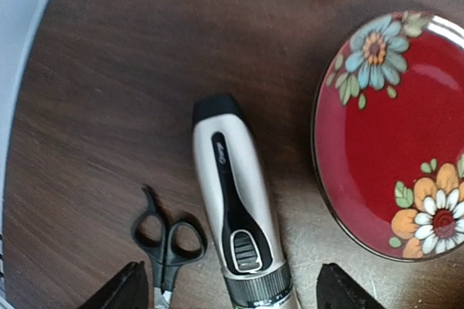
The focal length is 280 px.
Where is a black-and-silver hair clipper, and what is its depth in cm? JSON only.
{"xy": [243, 221], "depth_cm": 13.2}
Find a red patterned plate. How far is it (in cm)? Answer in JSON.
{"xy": [399, 117], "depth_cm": 14.9}
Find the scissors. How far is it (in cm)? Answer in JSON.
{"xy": [167, 256], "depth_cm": 17.6}
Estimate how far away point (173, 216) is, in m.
0.18
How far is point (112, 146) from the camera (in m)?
0.19
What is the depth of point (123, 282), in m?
0.07
